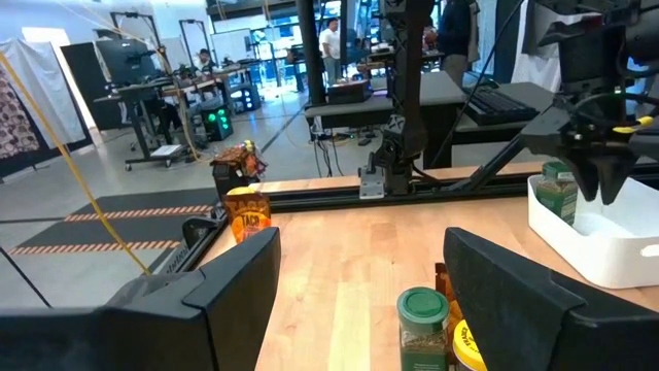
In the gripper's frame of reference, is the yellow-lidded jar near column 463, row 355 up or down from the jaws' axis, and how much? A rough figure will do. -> 0.14 meters down
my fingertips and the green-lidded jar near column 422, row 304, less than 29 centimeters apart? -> Yep
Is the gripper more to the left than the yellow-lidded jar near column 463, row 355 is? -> Yep
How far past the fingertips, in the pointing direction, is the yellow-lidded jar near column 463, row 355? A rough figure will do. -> 0.09 meters
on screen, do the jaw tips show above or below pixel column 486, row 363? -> Above
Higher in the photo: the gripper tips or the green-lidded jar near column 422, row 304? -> The gripper tips
